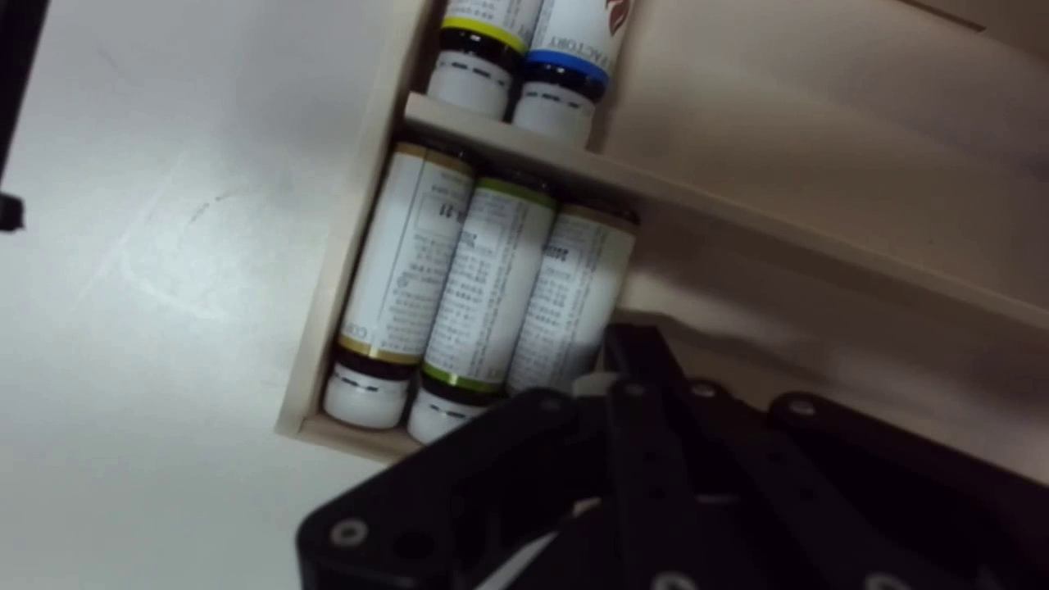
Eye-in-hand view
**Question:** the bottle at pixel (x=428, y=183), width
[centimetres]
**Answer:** 2.2 cm

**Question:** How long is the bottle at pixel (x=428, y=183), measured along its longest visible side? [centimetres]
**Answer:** 7.5 cm

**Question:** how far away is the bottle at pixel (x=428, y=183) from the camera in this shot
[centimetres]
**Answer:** 14.9 cm

